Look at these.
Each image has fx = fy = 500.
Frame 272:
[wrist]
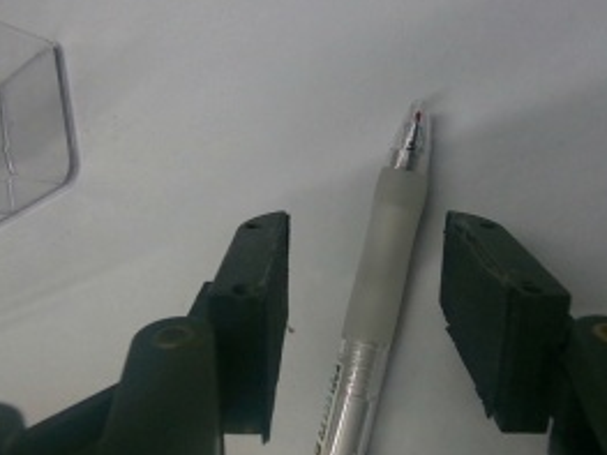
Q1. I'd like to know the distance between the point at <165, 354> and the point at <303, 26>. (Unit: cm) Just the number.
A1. 10.3

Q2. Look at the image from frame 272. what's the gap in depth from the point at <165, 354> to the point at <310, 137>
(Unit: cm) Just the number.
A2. 6.8

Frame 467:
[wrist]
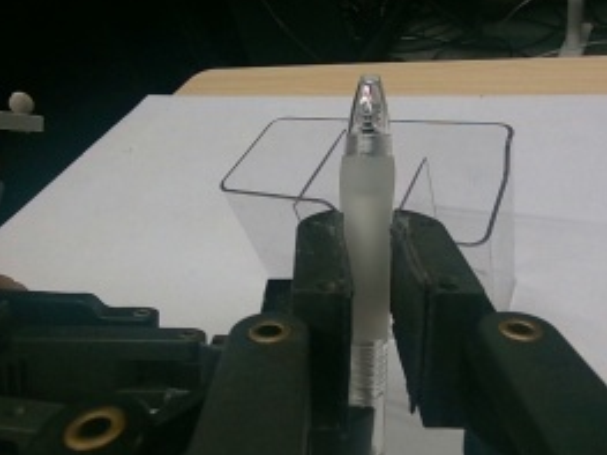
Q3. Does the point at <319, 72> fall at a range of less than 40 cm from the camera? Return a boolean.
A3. False

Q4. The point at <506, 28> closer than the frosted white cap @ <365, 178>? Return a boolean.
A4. False

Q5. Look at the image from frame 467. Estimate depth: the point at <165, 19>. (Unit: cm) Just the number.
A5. 144.3

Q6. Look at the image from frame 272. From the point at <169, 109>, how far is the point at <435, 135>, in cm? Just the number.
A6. 9.0

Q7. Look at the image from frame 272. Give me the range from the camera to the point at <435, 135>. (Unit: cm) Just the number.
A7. 11.7

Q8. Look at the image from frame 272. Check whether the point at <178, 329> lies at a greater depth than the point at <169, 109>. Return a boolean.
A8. False

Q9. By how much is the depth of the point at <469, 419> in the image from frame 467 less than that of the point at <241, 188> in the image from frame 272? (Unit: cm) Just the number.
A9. 7.6

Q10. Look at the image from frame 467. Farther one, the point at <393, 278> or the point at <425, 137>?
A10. point at <425, 137>

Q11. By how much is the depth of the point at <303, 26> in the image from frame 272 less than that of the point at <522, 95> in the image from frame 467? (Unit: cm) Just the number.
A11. 25.9

